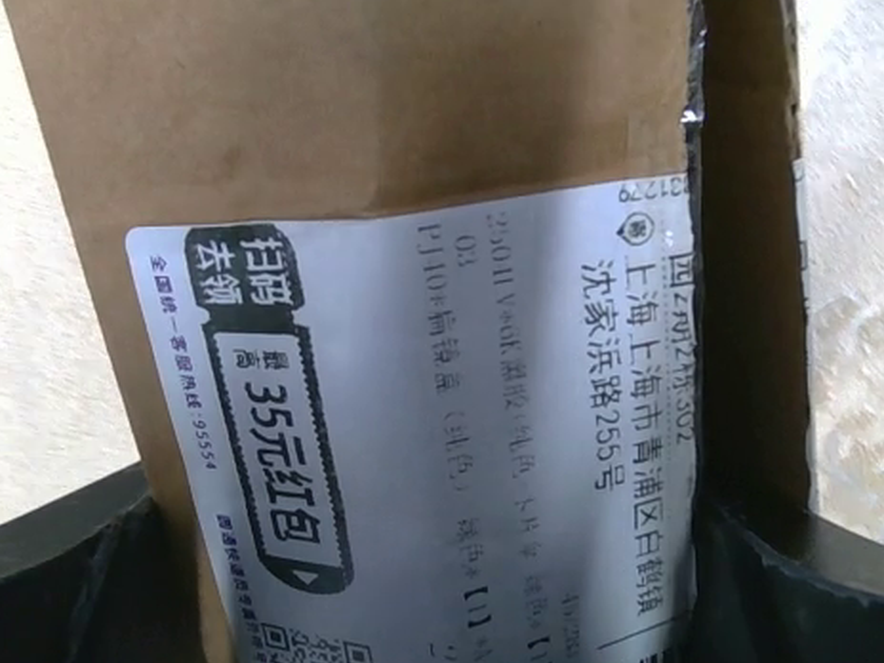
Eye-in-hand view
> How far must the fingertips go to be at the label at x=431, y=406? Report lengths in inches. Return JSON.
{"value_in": 2.9}
